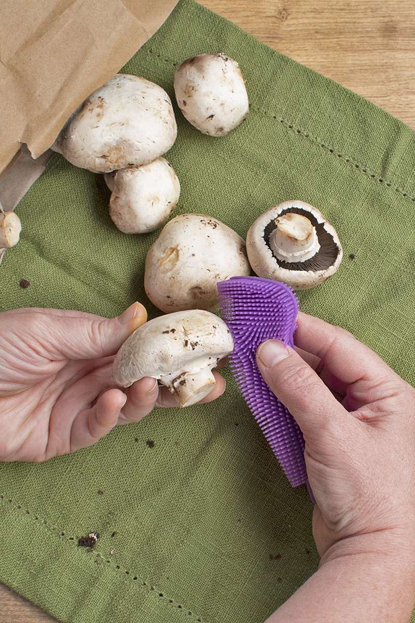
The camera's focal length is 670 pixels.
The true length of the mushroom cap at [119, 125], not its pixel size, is 0.07 metres.
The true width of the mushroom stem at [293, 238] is 0.03 metres.
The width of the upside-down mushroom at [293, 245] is 0.06 metres.
